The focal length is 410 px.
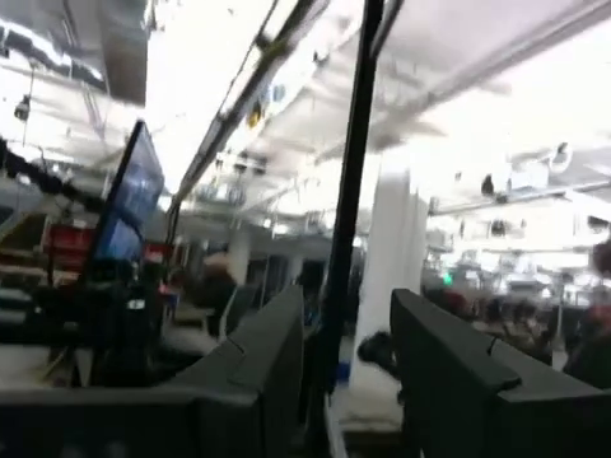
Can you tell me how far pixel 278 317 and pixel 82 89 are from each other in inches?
146.00

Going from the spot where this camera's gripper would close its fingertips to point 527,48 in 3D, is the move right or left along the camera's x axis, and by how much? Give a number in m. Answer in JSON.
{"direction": "right", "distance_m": 1.201}

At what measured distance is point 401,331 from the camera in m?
0.094

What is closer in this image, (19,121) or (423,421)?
(423,421)

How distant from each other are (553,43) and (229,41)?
1842 millimetres

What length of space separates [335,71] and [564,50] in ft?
4.369

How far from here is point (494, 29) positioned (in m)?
2.189

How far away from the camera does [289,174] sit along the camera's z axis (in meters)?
3.995

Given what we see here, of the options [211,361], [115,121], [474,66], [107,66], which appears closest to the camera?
[211,361]

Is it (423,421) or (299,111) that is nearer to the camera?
(423,421)

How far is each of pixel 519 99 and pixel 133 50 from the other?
254.8cm

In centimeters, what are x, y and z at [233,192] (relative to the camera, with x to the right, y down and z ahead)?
(-68.7, -34.7, 396.9)

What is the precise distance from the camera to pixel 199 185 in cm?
388.1

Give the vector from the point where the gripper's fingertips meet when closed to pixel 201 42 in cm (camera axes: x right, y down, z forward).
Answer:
(-66.8, -120.1, 251.1)

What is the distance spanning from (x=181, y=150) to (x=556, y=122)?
118.62 inches

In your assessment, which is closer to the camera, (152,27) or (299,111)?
(152,27)

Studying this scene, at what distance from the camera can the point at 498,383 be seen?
0.059 metres

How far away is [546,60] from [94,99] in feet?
10.469

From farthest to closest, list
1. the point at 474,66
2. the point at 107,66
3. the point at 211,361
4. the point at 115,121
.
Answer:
the point at 115,121
the point at 107,66
the point at 474,66
the point at 211,361

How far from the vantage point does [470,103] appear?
106.42 inches

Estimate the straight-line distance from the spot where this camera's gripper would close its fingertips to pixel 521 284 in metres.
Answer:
3.921

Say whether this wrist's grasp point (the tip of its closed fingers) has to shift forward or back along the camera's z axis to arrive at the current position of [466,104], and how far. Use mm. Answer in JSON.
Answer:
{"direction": "forward", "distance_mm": 2612}

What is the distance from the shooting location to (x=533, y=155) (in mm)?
3059

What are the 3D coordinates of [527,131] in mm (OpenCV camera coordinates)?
(1548, -678, 2838)

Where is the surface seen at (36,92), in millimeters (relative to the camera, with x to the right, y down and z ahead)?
(-2153, -1094, 3309)

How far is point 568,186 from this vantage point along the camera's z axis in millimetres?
3307

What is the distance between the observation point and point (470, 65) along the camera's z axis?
96.62 inches
